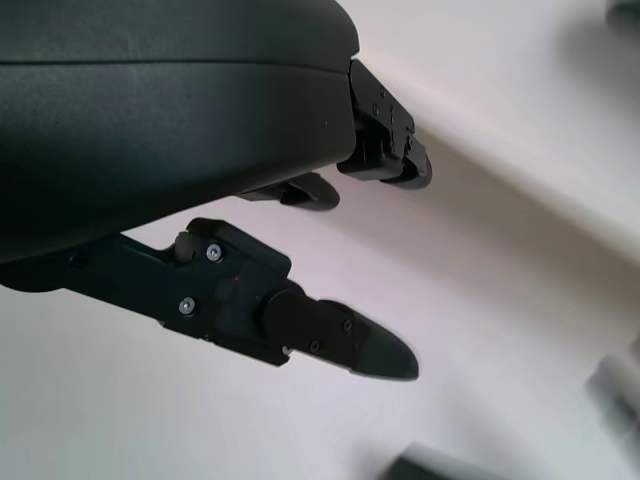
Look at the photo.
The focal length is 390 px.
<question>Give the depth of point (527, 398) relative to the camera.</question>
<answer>Approximately 14.5 in.</answer>
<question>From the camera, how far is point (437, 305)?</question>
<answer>Approximately 15.5 in.</answer>
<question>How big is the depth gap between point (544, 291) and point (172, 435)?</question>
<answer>Approximately 2.5 in.</answer>
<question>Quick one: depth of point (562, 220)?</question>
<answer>Approximately 16.3 in.</answer>
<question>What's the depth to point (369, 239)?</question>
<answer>Approximately 15.7 in.</answer>
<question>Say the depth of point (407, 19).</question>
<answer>Approximately 14.4 in.</answer>
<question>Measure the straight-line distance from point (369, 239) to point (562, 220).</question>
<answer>Approximately 8.2 in.</answer>
